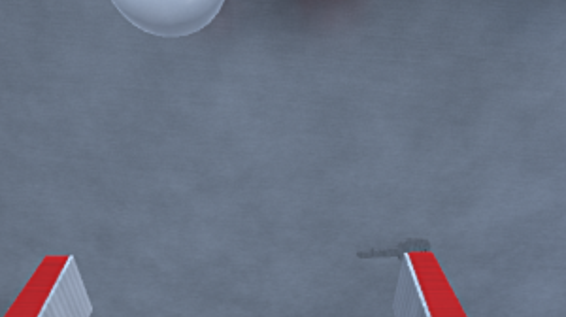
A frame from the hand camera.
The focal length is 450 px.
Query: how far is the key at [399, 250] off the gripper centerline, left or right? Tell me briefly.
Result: Close to 4.1 inches right.
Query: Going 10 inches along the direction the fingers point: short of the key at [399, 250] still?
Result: no
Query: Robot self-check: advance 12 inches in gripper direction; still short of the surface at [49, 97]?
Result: no
